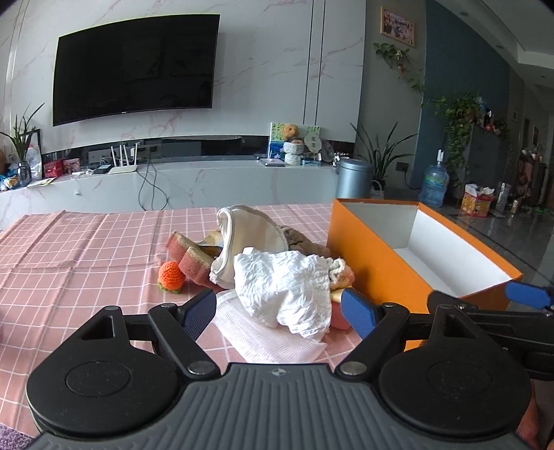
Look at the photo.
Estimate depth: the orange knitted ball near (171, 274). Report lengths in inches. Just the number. 13.9
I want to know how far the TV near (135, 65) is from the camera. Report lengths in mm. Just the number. 1261
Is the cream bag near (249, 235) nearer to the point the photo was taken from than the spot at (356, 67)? Yes
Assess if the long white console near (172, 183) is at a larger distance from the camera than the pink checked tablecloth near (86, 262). Yes
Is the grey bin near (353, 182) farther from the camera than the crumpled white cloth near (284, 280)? Yes
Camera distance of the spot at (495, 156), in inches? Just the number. 86.5
